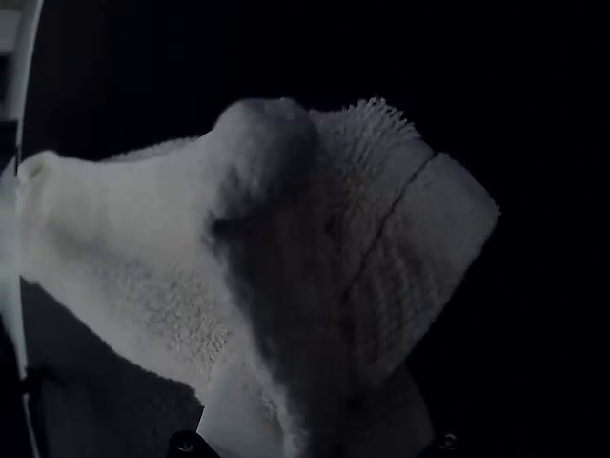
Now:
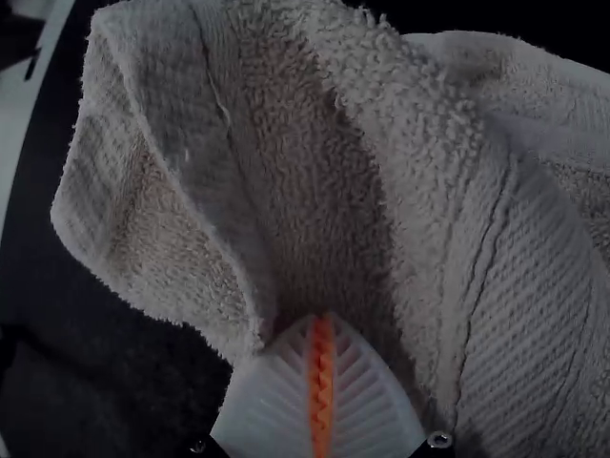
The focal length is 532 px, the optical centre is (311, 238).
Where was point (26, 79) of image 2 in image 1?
[15, 176]
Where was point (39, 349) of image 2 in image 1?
[53, 373]
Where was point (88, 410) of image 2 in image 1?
[80, 400]
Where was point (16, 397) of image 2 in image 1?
[53, 424]
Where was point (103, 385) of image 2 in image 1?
[80, 373]
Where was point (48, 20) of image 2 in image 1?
[18, 122]
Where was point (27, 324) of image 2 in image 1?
[45, 360]
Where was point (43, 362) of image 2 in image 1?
[56, 381]
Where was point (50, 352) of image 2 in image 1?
[58, 371]
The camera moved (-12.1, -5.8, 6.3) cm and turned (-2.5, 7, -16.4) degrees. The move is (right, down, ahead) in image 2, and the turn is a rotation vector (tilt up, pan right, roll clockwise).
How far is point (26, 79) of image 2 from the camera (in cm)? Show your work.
Same point in image 1: (15, 176)
Lens distortion: too large to triangulate
Estimated depth ≈ 59.5 cm
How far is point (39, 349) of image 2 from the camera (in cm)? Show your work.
Same point in image 1: (53, 373)
Lens distortion: too large to triangulate
Estimated depth ≈ 35.8 cm
